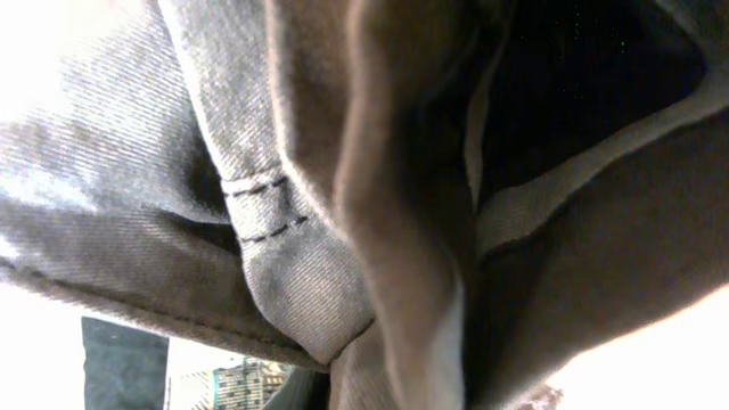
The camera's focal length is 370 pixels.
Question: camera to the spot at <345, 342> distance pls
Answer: From the lens, the spot at <345, 342> is about 7.6 centimeters away.

